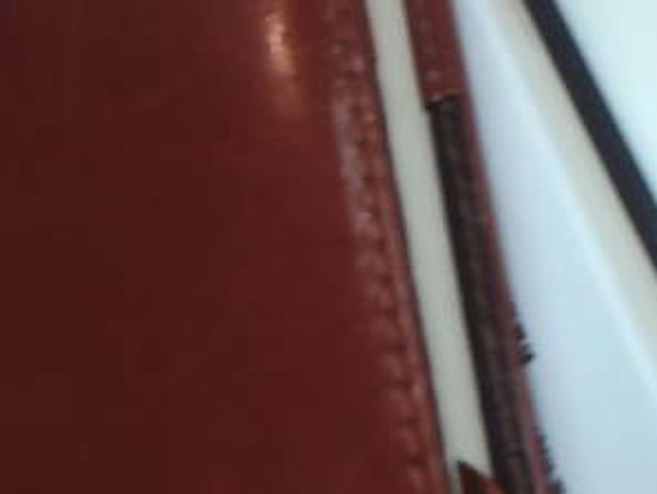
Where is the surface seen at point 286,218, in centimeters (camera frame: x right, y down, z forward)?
(-0.5, -0.3, 12.5)

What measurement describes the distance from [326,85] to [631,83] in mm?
47

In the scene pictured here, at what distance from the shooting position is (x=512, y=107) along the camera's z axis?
0.418ft

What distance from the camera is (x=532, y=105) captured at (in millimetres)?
127

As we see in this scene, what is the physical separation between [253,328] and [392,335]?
0.078ft

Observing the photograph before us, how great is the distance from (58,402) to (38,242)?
0.092 ft

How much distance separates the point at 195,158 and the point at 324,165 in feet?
0.089

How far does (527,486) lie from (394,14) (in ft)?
0.201

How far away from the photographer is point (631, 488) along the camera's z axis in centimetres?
10.5

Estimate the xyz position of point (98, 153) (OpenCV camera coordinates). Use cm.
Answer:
(-3.4, -1.4, 16.3)

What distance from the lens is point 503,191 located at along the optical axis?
0.412 ft

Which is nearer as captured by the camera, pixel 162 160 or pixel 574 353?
pixel 574 353

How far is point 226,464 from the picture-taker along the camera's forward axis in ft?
0.412

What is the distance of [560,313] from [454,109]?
0.030 meters

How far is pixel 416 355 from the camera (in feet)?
0.347

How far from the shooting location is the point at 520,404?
11.2cm

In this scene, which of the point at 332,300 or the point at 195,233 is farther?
the point at 195,233

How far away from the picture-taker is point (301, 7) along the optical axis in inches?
5.14

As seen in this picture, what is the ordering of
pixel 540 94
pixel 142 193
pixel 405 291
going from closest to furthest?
pixel 405 291 < pixel 540 94 < pixel 142 193

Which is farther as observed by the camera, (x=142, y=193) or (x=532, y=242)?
(x=142, y=193)

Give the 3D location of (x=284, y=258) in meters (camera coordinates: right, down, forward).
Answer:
(-0.005, 0.001, 0.124)

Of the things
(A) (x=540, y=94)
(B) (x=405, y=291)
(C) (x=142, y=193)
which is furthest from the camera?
(C) (x=142, y=193)

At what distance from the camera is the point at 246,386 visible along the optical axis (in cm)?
12.5
